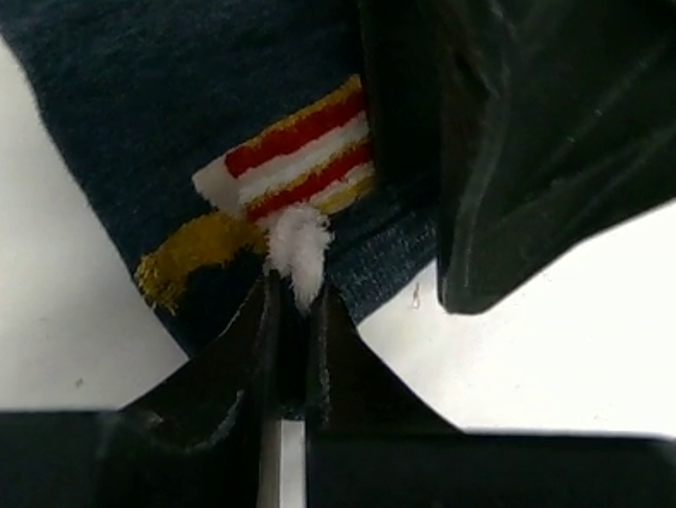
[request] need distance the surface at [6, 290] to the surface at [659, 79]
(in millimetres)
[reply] approx 127 millimetres
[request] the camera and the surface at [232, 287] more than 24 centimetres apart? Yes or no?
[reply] no
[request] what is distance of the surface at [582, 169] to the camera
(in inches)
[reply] 4.7 inches.
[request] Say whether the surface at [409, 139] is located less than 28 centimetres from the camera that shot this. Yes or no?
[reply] yes
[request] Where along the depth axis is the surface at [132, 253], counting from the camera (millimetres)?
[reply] Close to 143 millimetres.
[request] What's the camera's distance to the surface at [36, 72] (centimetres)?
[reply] Somewhere near 13.1 centimetres.
